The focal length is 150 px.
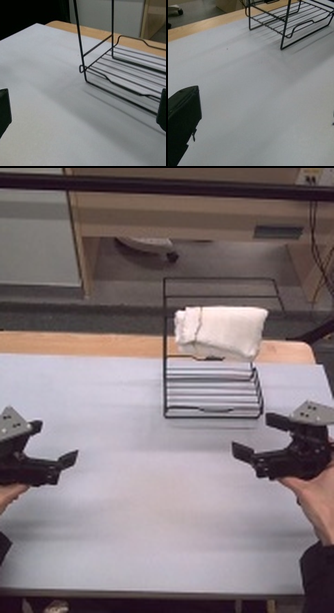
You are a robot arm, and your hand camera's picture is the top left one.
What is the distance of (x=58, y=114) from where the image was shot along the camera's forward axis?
27.2 centimetres

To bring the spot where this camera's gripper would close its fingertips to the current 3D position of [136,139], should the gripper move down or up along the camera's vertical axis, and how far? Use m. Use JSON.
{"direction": "down", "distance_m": 0.076}

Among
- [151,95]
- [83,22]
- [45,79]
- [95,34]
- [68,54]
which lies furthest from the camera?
[83,22]

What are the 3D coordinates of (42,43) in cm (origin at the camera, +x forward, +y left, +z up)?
(50.4, 13.9, 13.6)

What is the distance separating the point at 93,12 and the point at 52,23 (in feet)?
3.142

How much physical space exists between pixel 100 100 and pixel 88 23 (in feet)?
4.862

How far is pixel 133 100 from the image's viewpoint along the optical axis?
0.280 meters

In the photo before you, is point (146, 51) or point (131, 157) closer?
point (131, 157)

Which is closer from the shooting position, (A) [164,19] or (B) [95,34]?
(B) [95,34]

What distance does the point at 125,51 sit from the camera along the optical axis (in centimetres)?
40.1

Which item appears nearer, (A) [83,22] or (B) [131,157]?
(B) [131,157]

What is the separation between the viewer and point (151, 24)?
151.6 cm

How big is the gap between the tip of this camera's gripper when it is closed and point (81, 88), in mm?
205

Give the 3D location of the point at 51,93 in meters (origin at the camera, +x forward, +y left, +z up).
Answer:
(0.316, 0.067, -0.023)

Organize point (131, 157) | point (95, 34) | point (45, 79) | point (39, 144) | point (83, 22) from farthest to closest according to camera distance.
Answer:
point (83, 22) > point (95, 34) > point (45, 79) > point (39, 144) > point (131, 157)

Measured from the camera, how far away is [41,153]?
0.727ft

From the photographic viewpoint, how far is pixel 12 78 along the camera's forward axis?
1.222ft

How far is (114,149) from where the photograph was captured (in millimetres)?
217

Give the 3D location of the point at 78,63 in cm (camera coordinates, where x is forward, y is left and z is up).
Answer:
(38.8, 1.2, 5.1)

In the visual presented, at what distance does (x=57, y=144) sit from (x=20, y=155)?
0.191ft

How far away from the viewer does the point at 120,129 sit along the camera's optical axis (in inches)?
9.45

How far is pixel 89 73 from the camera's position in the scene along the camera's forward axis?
1.157 feet

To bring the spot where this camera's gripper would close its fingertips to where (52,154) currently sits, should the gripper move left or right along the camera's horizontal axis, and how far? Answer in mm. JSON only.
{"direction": "left", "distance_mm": 43}

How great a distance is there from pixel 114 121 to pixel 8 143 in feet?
0.585

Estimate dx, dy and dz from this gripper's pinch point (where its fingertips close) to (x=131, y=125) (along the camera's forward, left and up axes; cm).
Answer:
(13.0, -7.7, -6.0)

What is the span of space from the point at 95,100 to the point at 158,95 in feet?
0.368

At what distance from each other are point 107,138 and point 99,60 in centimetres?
21.0
